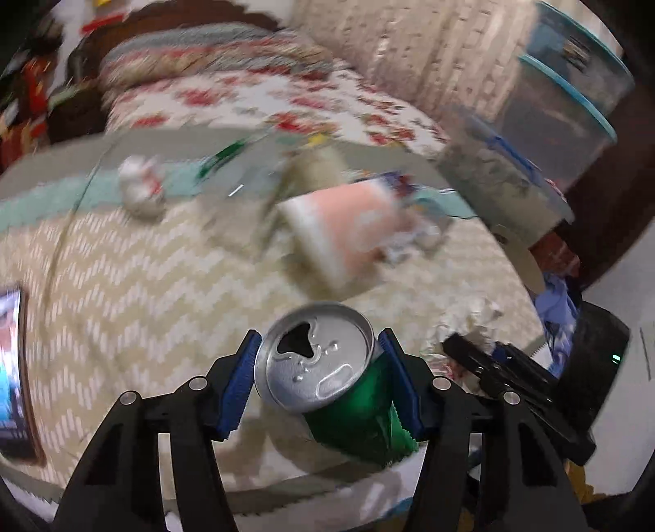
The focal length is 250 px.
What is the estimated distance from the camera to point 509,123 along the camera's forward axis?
47.6 centimetres

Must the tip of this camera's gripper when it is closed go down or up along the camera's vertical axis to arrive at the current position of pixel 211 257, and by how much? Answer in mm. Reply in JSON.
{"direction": "up", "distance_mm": 50}

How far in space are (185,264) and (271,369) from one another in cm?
14.0

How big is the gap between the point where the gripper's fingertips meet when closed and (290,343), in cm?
2.2

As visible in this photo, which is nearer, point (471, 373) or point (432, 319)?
point (471, 373)

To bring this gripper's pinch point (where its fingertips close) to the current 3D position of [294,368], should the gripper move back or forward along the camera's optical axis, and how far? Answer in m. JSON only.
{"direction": "back", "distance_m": 0.027}

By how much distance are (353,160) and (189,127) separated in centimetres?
31.5

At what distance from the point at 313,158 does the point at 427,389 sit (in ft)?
0.679

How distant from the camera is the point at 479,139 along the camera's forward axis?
0.527 m

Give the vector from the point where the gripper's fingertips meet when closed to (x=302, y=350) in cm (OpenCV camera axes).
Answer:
(-0.8, -0.1, -2.1)

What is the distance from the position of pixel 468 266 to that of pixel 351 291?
22.4 centimetres

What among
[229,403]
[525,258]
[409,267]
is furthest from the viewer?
[525,258]

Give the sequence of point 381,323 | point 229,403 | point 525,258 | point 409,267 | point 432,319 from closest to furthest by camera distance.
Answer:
point 229,403 < point 381,323 < point 432,319 < point 409,267 < point 525,258

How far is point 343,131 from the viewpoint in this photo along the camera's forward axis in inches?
26.73

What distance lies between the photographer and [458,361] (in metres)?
0.164

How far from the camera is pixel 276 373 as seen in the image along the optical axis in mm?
105

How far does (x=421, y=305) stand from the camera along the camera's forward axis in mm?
259

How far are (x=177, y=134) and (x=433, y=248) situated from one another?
0.452 meters

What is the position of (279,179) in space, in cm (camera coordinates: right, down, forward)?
(-3.7, -8.5, 21.2)

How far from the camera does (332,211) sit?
184mm

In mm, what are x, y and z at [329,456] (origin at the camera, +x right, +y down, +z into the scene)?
(6, 129, 144)

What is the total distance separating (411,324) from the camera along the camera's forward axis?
0.239 meters

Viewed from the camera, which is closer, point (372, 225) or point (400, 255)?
point (372, 225)

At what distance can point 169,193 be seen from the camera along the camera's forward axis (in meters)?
0.238

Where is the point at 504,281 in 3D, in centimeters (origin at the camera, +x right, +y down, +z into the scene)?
(32.2, 1.1, 35.8)

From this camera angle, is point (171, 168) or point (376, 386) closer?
point (376, 386)

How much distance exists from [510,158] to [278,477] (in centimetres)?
76.5
